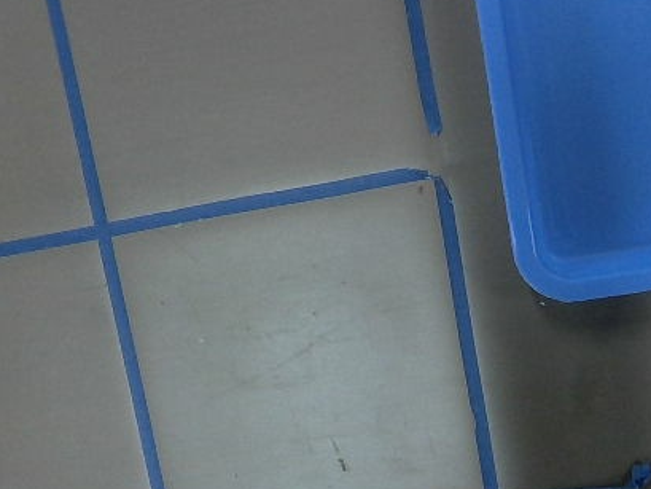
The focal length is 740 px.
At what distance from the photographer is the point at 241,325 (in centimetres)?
52.8

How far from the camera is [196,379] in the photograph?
0.537 metres

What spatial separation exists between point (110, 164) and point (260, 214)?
11.1 centimetres

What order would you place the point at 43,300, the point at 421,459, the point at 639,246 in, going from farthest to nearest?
the point at 43,300 > the point at 421,459 > the point at 639,246

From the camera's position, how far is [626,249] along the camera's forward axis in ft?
1.580

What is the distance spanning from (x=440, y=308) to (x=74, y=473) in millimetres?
299

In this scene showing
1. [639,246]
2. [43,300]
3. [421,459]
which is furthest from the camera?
[43,300]

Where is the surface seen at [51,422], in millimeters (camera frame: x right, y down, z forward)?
(-202, 132, 556)

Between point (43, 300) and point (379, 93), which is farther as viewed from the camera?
point (43, 300)

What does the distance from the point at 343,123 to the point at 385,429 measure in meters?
0.216

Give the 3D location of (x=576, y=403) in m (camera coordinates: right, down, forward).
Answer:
(0.174, 0.110, 0.495)

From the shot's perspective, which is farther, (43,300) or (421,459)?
(43,300)

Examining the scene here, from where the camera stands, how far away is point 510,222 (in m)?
0.465

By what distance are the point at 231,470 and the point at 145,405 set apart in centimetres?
7.9

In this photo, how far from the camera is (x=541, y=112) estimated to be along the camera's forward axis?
0.485m

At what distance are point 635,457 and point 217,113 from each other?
375 mm

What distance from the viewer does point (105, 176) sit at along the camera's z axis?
0.535m

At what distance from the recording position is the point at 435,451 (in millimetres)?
513

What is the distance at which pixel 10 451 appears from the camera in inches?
22.17

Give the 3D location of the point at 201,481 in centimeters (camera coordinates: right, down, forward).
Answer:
(-9.1, 17.4, 54.2)

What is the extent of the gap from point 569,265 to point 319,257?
170 mm

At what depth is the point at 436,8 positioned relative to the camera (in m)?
0.491

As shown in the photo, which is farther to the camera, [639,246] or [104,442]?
[104,442]
